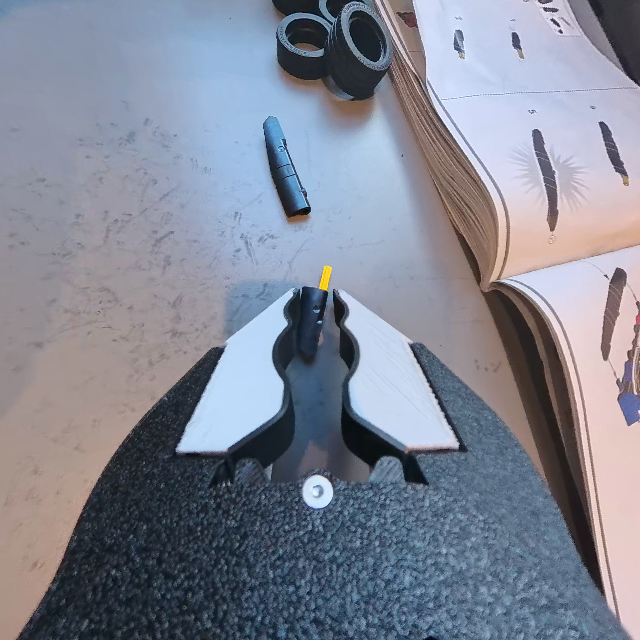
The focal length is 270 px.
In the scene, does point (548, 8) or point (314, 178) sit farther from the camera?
point (548, 8)

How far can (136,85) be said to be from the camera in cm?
17.6

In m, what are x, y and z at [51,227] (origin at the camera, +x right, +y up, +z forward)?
(-0.148, 0.051, 0.148)

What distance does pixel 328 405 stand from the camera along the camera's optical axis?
0.143 meters

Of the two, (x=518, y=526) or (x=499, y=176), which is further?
(x=499, y=176)

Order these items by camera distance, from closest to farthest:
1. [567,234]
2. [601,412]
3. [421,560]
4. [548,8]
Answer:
[421,560]
[601,412]
[567,234]
[548,8]

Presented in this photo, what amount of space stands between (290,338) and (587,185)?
0.655 feet

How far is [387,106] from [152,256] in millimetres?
194

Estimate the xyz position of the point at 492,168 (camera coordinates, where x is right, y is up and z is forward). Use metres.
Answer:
(0.098, 0.087, 0.154)

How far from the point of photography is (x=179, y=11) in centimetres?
19.5

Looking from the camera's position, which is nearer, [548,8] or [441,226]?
[441,226]

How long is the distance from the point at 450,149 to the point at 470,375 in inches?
5.44

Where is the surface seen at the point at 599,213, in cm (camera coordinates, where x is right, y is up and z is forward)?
(16.6, 6.3, 15.9)

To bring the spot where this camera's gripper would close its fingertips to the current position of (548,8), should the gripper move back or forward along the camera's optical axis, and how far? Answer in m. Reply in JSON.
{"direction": "forward", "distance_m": 0.084}

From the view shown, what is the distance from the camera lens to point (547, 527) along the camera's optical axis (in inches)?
1.98

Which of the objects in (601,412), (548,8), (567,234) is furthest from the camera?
(548,8)

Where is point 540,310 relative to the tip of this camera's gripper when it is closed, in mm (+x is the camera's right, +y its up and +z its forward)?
(111, -9, -18)

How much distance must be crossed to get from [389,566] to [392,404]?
37 millimetres

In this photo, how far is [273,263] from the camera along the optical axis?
0.520ft

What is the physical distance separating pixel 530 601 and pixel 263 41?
0.302 metres

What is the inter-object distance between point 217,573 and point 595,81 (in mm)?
358

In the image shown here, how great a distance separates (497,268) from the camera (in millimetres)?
157

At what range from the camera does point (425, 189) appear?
18.4 cm

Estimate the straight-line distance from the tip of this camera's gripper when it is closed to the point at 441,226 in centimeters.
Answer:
9.8

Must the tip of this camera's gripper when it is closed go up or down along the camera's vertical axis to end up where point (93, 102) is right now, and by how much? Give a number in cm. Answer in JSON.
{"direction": "up", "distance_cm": 12.3}

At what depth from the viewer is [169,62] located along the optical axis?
0.602 ft

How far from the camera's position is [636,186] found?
0.164 meters
